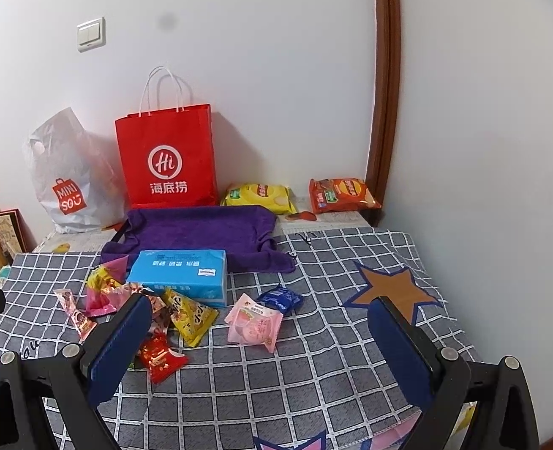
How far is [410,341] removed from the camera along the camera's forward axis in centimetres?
7.4

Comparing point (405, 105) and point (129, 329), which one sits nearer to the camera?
point (129, 329)

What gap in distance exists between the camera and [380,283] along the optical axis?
44.0cm

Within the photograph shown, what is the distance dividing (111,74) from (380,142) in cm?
76.9

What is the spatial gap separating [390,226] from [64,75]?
1051 mm

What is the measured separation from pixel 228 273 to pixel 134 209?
0.324 m

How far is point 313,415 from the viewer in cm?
24.2

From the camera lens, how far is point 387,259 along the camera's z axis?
50.7 cm

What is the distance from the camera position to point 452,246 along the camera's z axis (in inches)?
18.28

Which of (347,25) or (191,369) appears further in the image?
(347,25)

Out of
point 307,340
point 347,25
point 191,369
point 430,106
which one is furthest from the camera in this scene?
point 347,25

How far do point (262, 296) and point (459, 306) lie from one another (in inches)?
16.21

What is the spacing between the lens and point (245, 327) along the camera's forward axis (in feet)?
1.078

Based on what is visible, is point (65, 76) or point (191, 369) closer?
point (191, 369)

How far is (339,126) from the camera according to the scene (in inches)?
27.06

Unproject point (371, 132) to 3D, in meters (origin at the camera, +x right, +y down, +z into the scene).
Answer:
(0.287, -0.273, 0.709)

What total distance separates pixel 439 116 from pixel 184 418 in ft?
2.283

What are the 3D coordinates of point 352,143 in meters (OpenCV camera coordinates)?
(0.225, -0.238, 0.720)

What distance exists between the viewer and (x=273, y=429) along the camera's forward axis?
0.750 feet

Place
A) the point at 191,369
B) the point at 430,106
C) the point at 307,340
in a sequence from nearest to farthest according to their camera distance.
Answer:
the point at 191,369
the point at 307,340
the point at 430,106

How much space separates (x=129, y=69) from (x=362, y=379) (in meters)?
0.793

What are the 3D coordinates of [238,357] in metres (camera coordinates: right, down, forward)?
(-0.047, 0.171, 0.303)

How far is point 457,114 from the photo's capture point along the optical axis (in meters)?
0.401
